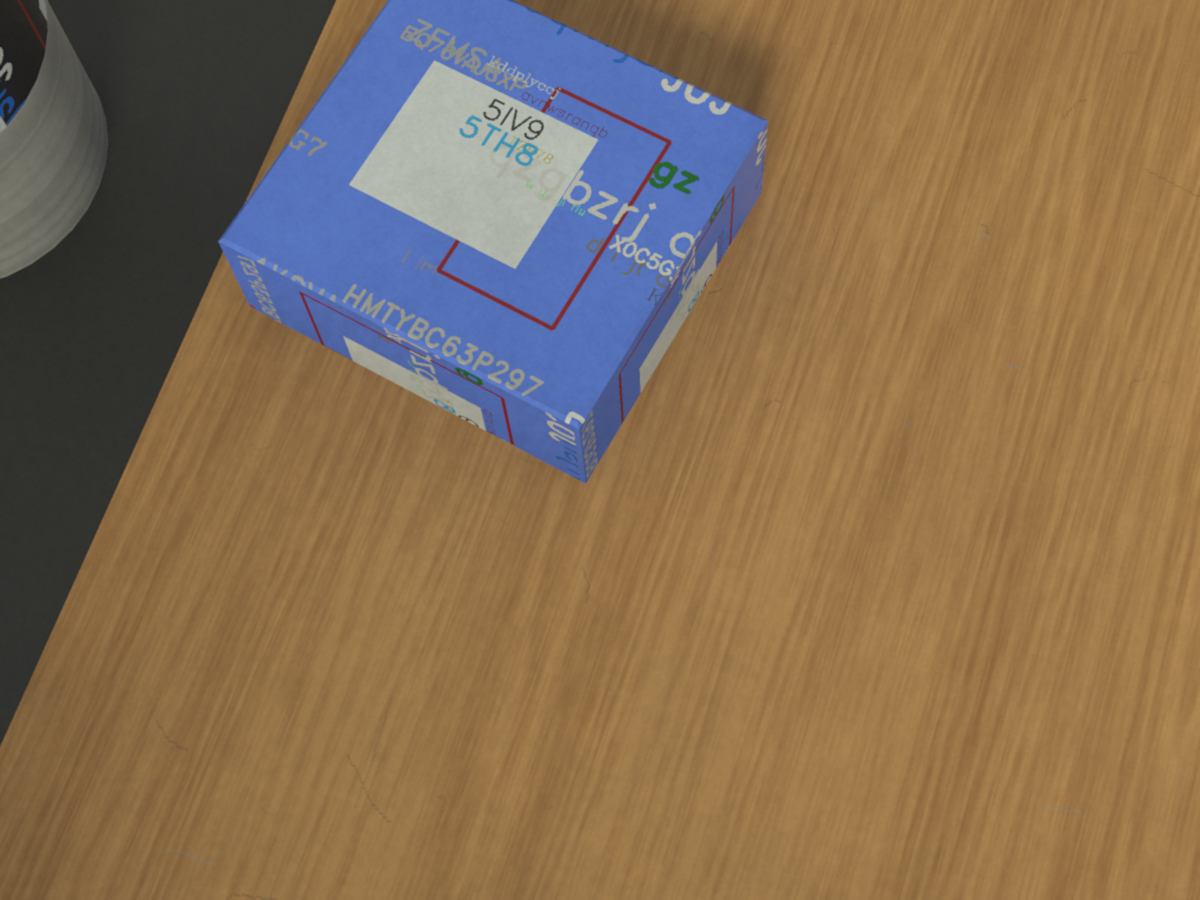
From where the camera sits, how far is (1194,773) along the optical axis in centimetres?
32.9

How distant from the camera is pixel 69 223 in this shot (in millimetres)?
374

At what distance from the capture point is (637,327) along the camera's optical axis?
33.1 centimetres

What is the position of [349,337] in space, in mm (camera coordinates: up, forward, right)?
(21, 349, -46)

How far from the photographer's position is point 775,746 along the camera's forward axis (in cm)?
33.3

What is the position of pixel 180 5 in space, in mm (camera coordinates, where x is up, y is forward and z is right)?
(92, 394, -87)

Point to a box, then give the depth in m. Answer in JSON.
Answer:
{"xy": [500, 219], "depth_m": 0.339}

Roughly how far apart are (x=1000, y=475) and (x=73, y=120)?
0.19 meters

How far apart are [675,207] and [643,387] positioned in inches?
1.45

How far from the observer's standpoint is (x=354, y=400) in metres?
0.36

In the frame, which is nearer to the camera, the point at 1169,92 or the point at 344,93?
the point at 344,93

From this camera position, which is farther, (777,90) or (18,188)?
(777,90)

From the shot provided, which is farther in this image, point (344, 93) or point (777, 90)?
point (777, 90)

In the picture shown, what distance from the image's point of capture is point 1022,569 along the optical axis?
0.34m

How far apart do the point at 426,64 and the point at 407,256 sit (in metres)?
0.04

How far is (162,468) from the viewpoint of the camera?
0.36 meters

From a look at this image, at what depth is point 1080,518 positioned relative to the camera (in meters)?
0.35
